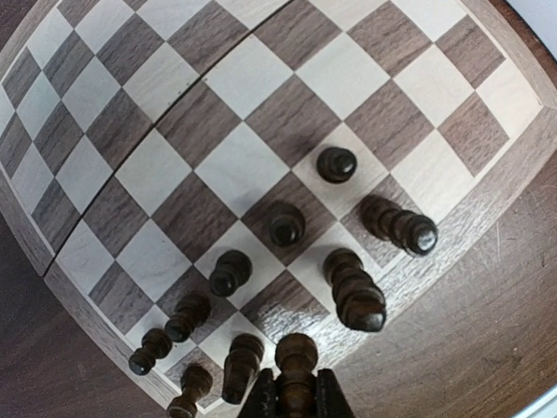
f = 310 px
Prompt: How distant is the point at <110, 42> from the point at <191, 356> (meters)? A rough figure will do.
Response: Straight-line distance, the point at <191, 356> to the point at <110, 42>: 0.17 metres.

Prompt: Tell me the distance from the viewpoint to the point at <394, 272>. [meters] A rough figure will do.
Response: The distance from the camera to the point at <394, 272> is 0.13 metres.

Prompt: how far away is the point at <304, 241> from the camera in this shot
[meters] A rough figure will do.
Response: The camera is separated from the point at <304, 241> by 0.13 metres.

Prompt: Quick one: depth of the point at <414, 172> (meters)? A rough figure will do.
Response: Relative to the camera, the point at <414, 172> sits at a depth of 0.13 metres.

